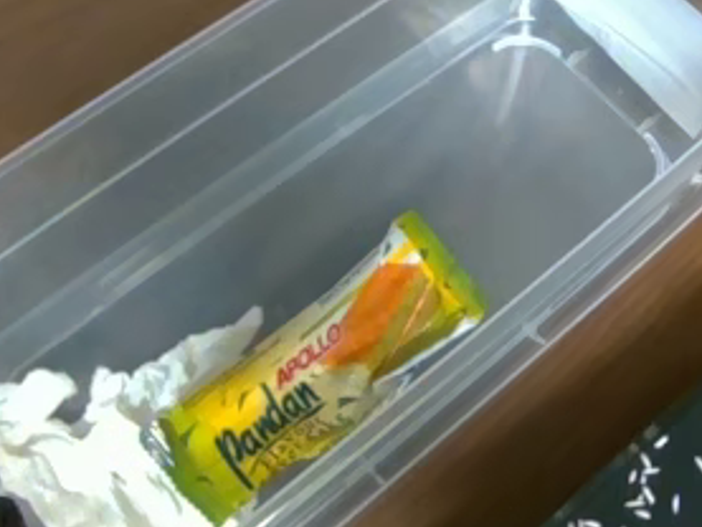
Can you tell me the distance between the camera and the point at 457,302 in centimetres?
31.8

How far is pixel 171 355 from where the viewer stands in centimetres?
30.2

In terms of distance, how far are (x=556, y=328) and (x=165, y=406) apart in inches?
6.11

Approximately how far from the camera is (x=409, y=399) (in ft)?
0.820

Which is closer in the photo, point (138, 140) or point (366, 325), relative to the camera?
point (138, 140)

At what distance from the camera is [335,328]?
314 millimetres

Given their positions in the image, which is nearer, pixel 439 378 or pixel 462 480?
pixel 439 378

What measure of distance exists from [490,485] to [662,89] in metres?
0.182

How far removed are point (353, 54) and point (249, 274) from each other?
99 millimetres

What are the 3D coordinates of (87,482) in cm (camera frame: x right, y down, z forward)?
(-8.7, 7.3, 28.1)

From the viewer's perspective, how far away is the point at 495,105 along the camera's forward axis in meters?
0.372

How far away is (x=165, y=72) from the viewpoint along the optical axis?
0.859ft

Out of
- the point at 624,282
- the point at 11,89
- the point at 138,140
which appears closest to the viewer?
the point at 138,140

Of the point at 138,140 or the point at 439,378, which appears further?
the point at 138,140

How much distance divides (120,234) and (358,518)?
139 millimetres

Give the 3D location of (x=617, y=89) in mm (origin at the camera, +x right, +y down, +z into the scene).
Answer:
(122, -79, 367)

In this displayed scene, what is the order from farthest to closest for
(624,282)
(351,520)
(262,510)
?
(624,282), (351,520), (262,510)

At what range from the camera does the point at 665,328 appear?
0.331 meters

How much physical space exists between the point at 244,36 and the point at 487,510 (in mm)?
191

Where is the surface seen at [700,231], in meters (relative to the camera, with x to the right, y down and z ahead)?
(0.153, -0.014, 0.347)

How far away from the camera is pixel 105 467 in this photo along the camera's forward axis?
11.12 inches

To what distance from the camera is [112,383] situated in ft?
0.990

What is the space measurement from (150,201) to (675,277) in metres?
0.216
